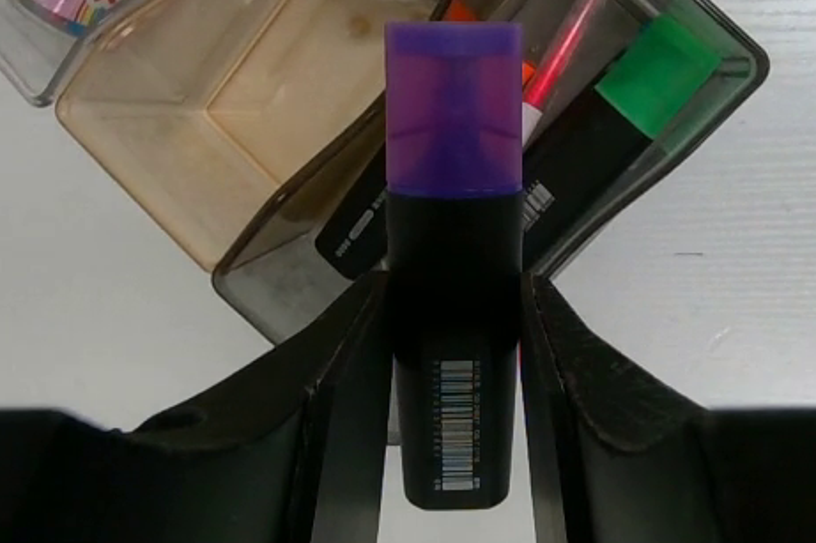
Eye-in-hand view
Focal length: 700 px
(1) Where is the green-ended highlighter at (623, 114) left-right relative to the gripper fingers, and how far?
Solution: right by 0.051 m
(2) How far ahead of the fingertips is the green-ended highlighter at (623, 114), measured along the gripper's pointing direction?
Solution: around 0.082 m
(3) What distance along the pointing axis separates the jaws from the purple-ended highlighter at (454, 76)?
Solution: around 0.012 m
